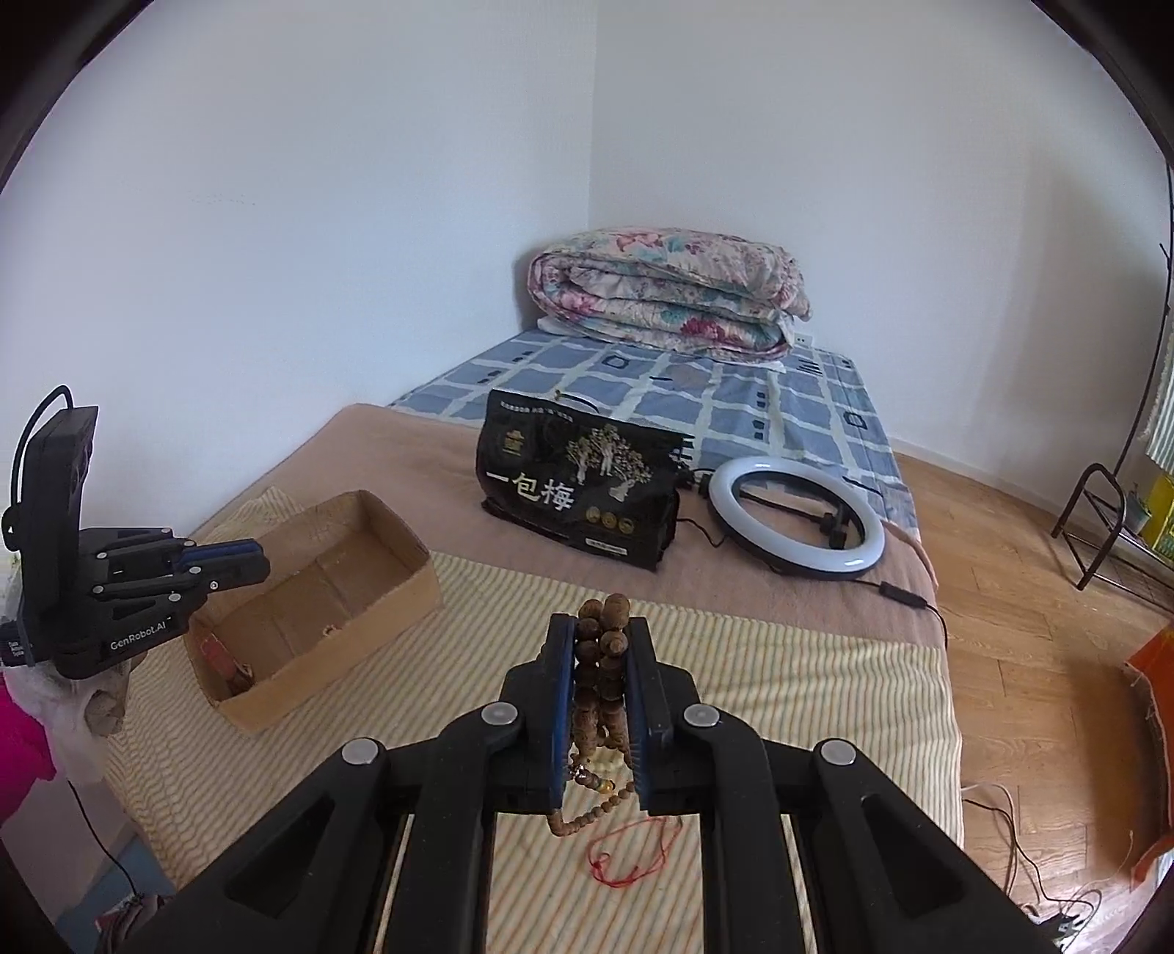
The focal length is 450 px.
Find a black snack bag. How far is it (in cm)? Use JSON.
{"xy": [593, 481], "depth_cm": 47.9}
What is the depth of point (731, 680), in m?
0.37
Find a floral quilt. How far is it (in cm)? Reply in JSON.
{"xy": [715, 296], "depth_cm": 101.2}
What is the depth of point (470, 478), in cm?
61.8
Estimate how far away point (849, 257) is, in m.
1.16
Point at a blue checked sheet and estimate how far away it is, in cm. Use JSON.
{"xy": [805, 405], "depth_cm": 93.6}
